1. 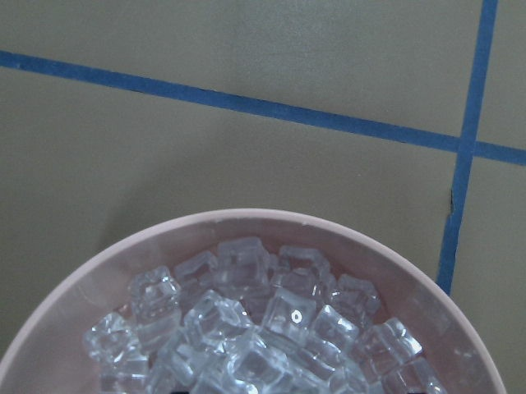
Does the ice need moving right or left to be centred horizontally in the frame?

Left

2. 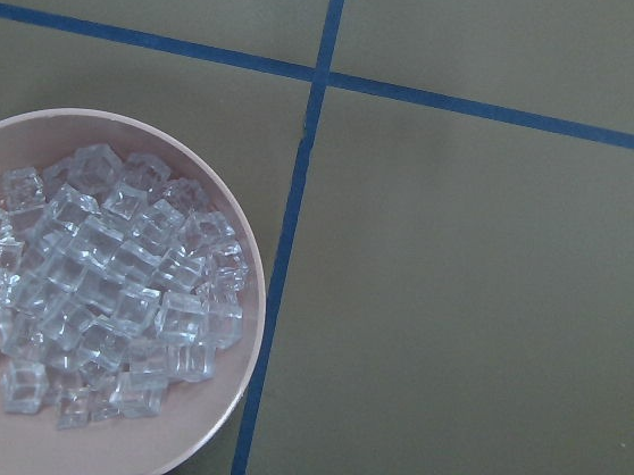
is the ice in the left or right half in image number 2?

Left

